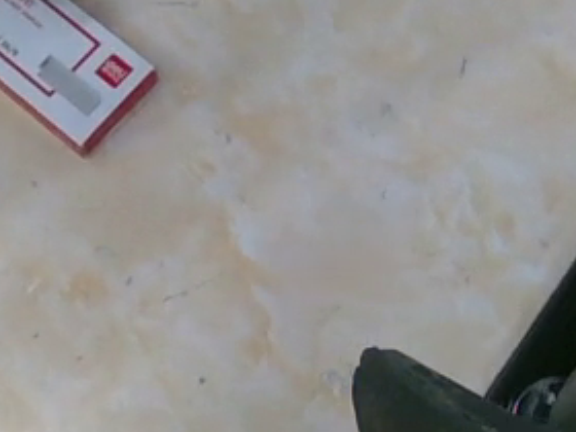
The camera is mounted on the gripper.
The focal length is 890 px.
How far is the surface at column 93, row 112 located from the surface at column 186, row 110? Answer: 1.3 in
What is the Euclidean distance between the surface at column 126, row 225 and the surface at column 336, row 400? Answer: 3.5 in
What's the camera's distance to the surface at column 89, row 95? Answer: 11.8 in
What's the distance to the surface at column 186, row 110 from the camera position? Answer: 12.4 in
